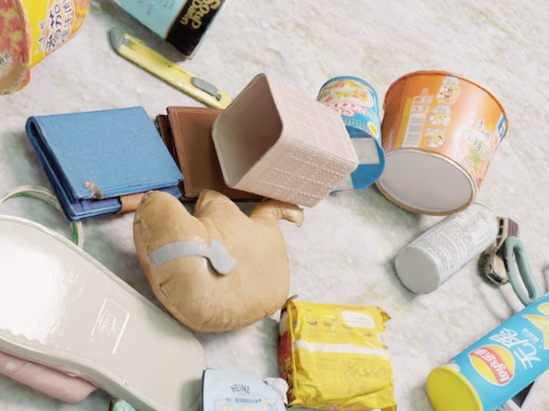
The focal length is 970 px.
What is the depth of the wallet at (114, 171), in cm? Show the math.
Edge pixels: (40, 166), (178, 166)
Actual size ≈ 12.6 cm
Size in pixels = 178 − 40 = 138 px
Depth = focal length × actual size / size in pixels = 970 × 12.6 / 138 = 88.6 cm
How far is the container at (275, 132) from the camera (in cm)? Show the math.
Edge pixels: (218, 114), (338, 183)
Actual size ≈ 13.7 cm
Size in pixels = √((338 − 218)² + (183 − 114)²) = 138 px
Depth = focal length × actual size / size in pixels = 970 × 13.7 / 138 = 96.3 cm
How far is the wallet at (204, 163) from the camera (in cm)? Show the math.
Edge pixels: (191, 106), (237, 202)
Actual size ≈ 10.8 cm
Size in pixels = √((237 − 191)² + (202 − 106)²) = 106 px
Depth = focal length × actual size / size in pixels = 970 × 10.8 / 106 = 98.8 cm
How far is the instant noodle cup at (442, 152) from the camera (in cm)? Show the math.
Edge pixels: (442, 71), (442, 215)
Actual size ≈ 16.6 cm
Size in pixels = 215 − 71 = 144 px
Depth = focal length × actual size / size in pixels = 970 × 16.6 / 144 = 111.8 cm
